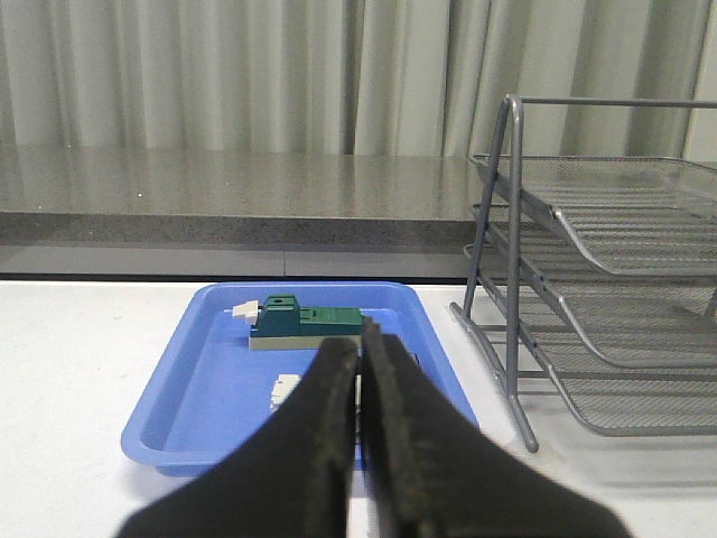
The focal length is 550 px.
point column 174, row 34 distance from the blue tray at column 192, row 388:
1.03m
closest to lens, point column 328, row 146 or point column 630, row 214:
Point column 630, row 214
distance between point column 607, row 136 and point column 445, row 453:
1.47m
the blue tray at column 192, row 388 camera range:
0.50m
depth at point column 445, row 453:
0.07m
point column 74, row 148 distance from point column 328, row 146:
0.59m
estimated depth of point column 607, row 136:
1.38m
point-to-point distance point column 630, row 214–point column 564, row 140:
0.86m
